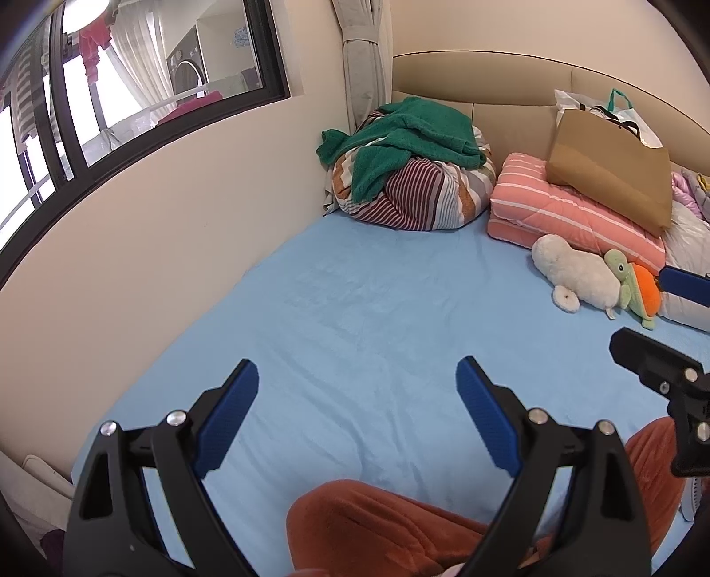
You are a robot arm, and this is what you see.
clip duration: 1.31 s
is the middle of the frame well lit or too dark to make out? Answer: well lit
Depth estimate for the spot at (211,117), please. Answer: 0.636 metres
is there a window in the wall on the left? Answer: yes
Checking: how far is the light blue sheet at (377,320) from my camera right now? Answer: 0.614 metres
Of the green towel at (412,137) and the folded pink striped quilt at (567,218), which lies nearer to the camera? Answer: the folded pink striped quilt
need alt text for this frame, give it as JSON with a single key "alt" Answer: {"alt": "Wide-angle view of a bed with a blue sheet, bundled bedding, a brown bag and plush toys, with black gripper jaws in the foreground"}
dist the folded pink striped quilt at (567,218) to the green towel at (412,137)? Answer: 0.530 metres
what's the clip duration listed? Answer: 1.31 s
